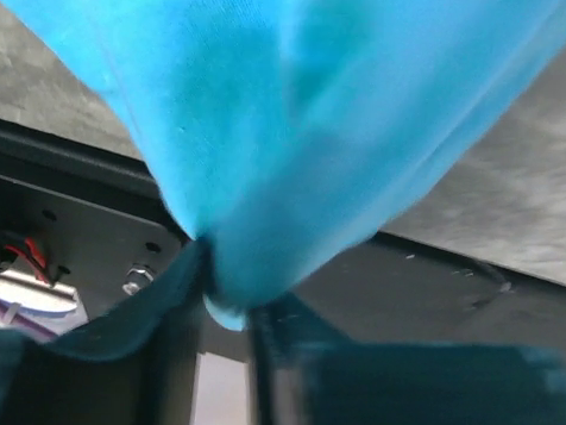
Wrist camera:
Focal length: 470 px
To center on the cloth @ column 300, row 63, the arm must translate right.
